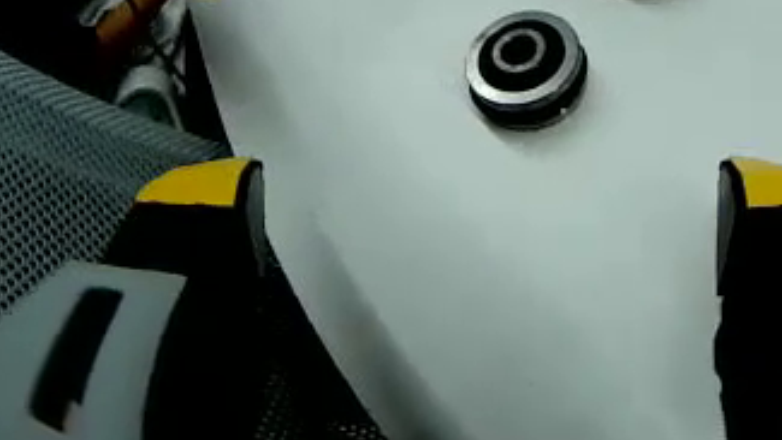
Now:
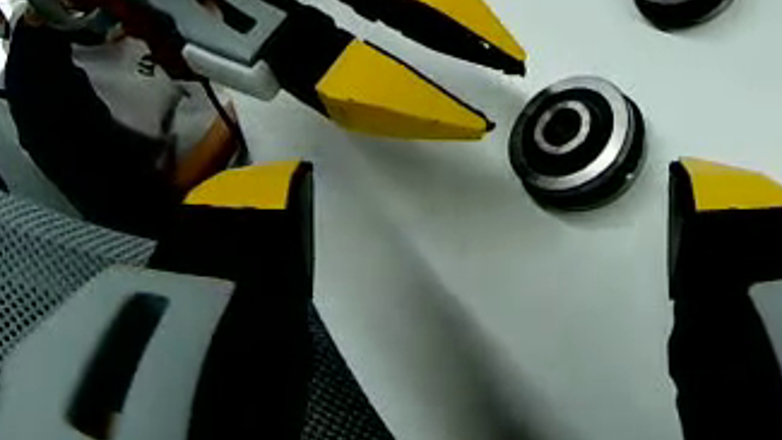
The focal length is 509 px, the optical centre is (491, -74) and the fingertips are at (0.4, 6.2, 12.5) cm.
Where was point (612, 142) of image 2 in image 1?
[560, 73]
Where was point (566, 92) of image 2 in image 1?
[528, 22]
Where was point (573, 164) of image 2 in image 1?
[523, 84]
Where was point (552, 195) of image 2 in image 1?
[498, 108]
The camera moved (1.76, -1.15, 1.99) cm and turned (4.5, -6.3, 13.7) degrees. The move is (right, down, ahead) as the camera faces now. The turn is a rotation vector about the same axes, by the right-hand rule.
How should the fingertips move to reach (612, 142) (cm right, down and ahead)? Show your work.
Same point in image 1: (560, 73)
Lens distortion: too large to triangulate
Estimated depth ~ 13.4 cm
Right of the camera ~ 3.5 cm
Down from the camera ~ 6.2 cm
From the fingertips = (right, down, depth) - fingertips = (3.5, 6.2, 13.4) - (0.4, 6.2, 12.5) = (3.1, 0.0, 0.9) cm
Is that point where the fingertips would close? maybe
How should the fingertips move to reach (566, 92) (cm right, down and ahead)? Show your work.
Same point in image 1: (528, 22)
Lens distortion: too large to triangulate
Estimated depth ~ 15.6 cm
Right of the camera ~ 2.4 cm
Down from the camera ~ 5.3 cm
From the fingertips = (right, down, depth) - fingertips = (2.4, 5.3, 15.6) - (0.4, 6.2, 12.5) = (2.0, -0.9, 3.1) cm
Is that point where the fingertips would close? no
